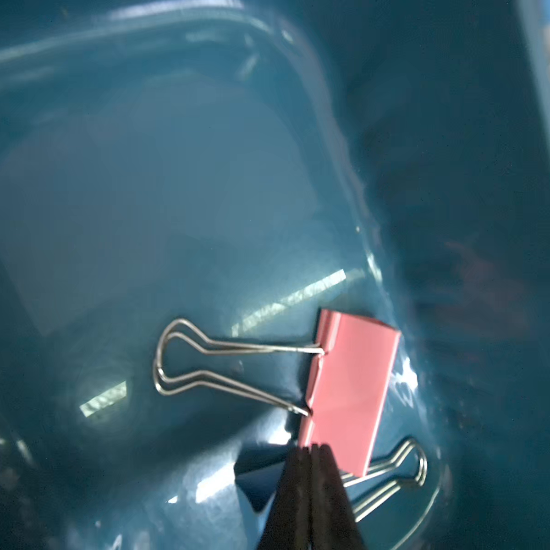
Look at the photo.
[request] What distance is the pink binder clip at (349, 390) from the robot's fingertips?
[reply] 2 cm
